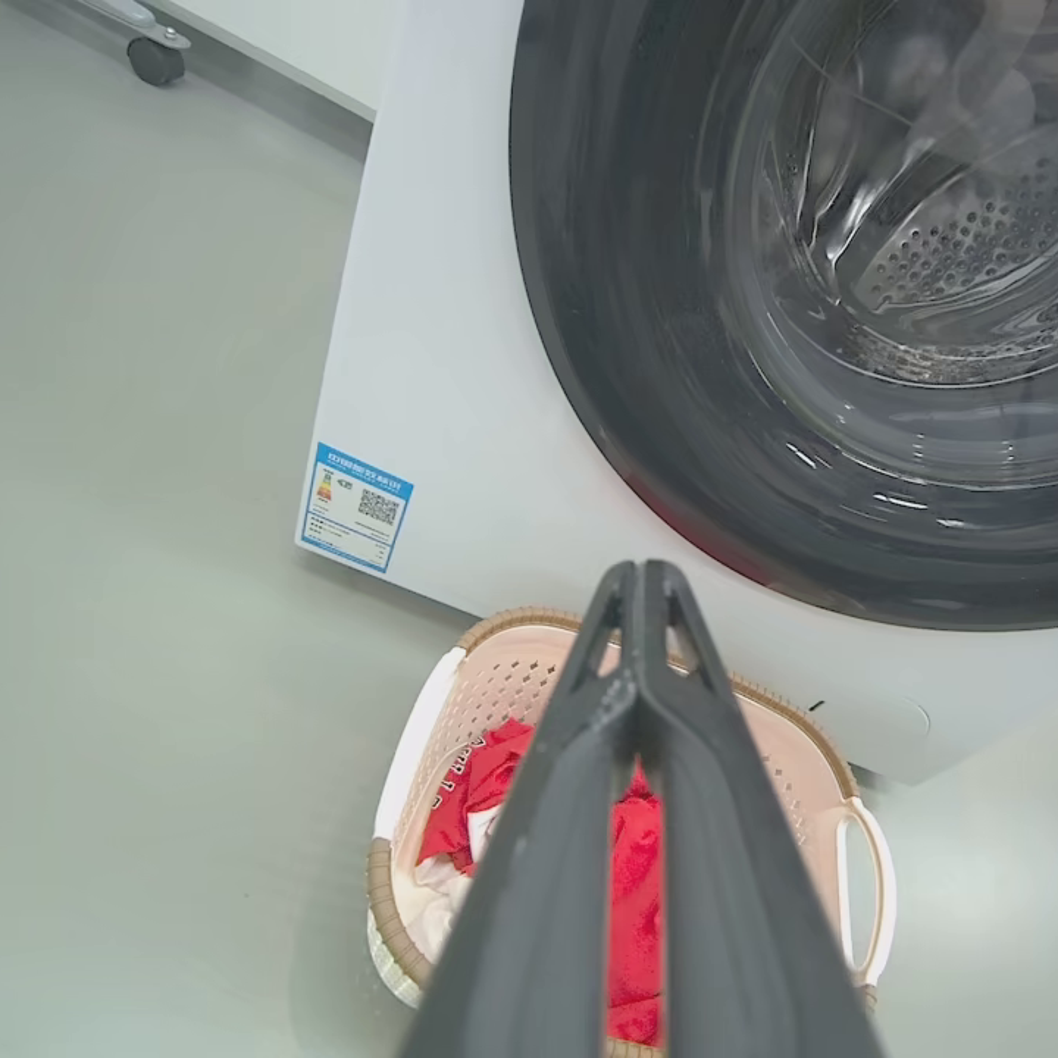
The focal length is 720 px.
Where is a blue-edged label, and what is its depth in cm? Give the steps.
Pixel: (353, 504)
Opposite edges: (310, 492), (400, 527)
Apparent size = sqrt((400 - 310)^2 + (527 - 492)^2) = 97 px
Real size ≈ 6.9 cm
Distance = focal length * real size / apparent size = 720 * 6.9 / 97 = 51.2 cm
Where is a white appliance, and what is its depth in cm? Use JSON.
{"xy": [470, 501], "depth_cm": 50.5}
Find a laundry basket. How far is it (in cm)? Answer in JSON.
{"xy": [490, 685], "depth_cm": 48.5}
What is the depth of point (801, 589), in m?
0.473
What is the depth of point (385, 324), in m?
0.417
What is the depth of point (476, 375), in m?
0.431
